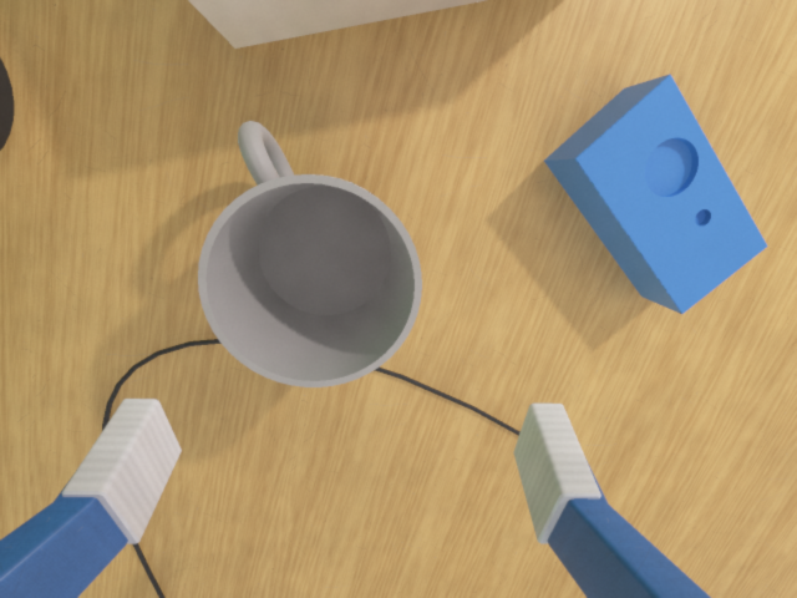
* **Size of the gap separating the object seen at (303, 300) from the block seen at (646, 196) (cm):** 9.8
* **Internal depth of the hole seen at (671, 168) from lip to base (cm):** 0.5
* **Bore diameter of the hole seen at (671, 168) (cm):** 3.0
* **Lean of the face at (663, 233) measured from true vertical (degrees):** 90
